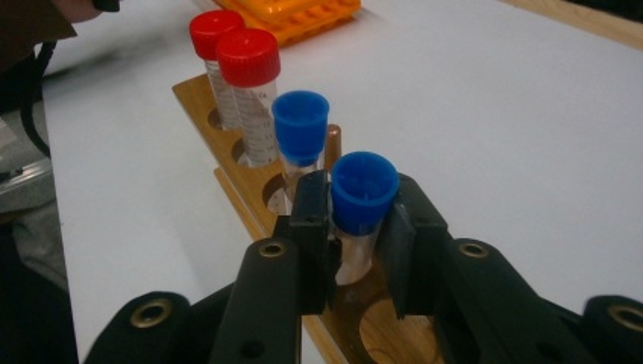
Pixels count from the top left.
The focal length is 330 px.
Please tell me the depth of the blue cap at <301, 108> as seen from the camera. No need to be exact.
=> Somewhere near 8 centimeters.
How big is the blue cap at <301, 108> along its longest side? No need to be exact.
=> It's 2 centimeters long.
